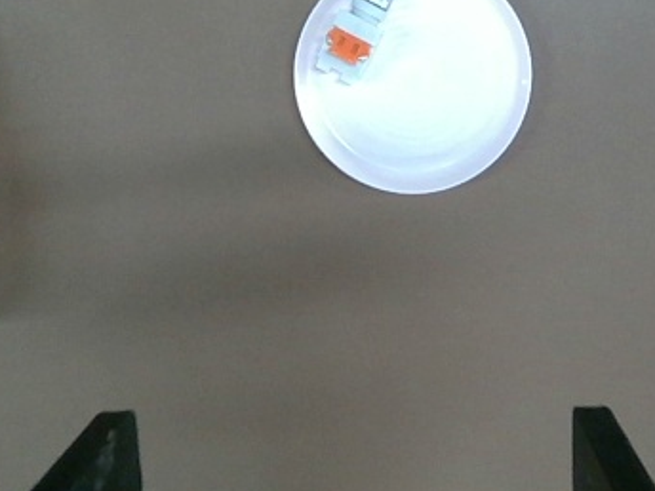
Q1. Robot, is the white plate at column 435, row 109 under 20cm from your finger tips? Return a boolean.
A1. False

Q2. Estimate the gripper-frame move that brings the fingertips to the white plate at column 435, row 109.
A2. Right by 3.9cm, up by 4.7cm and forward by 43.4cm

